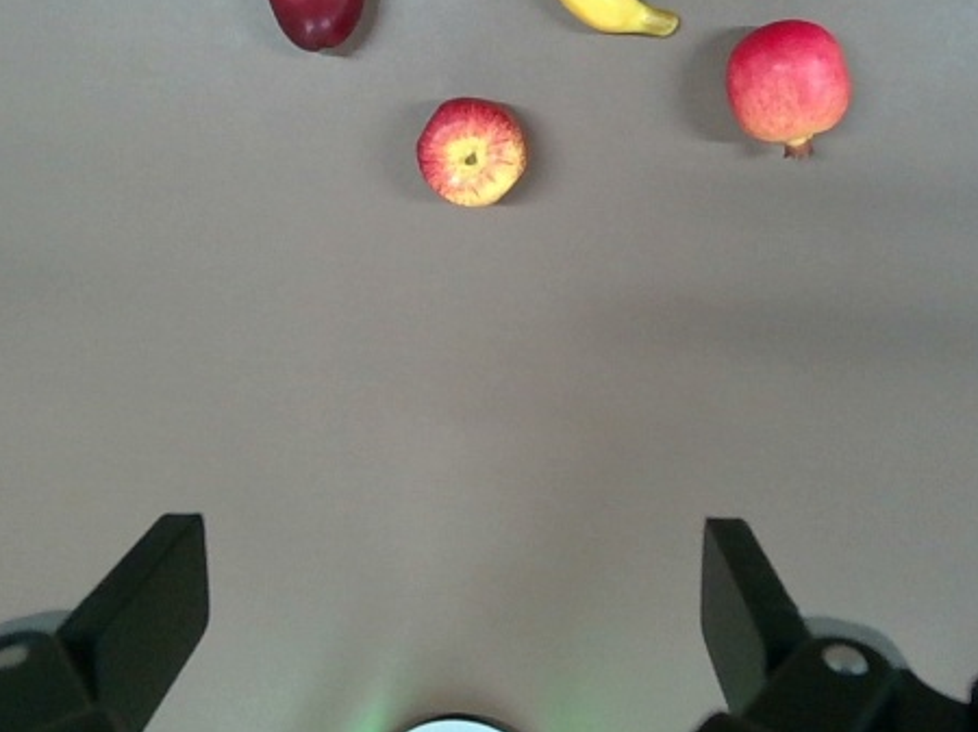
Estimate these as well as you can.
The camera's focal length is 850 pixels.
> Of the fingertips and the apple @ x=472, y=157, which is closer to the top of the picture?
The apple @ x=472, y=157.
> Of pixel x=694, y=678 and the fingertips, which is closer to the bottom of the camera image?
Pixel x=694, y=678.
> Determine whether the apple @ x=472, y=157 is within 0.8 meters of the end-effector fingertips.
Yes.
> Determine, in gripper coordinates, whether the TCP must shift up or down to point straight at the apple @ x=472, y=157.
Up.
